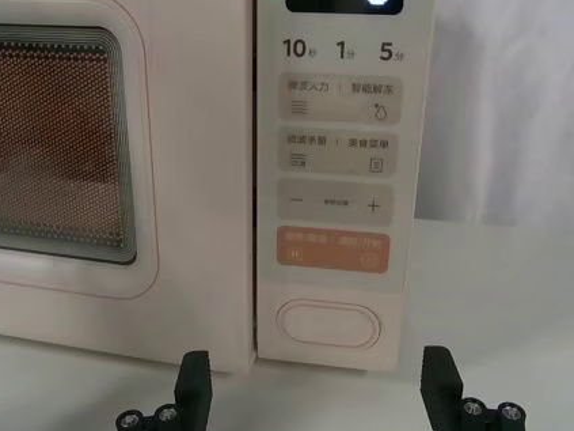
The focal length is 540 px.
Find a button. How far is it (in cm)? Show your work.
Position in the image: (311, 322)
Edge pixels: (277, 318), (379, 329)
Apparent size = sqrt((379 - 277)^2 + (329 - 318)^2) = 103 px
Actual size ≈ 5.7 cm
Depth = focal length * actual size / apparent size = 540 * 5.7 / 103 = 29.9 cm
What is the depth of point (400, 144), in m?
0.256
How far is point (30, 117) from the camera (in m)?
0.284
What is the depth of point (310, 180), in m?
0.268
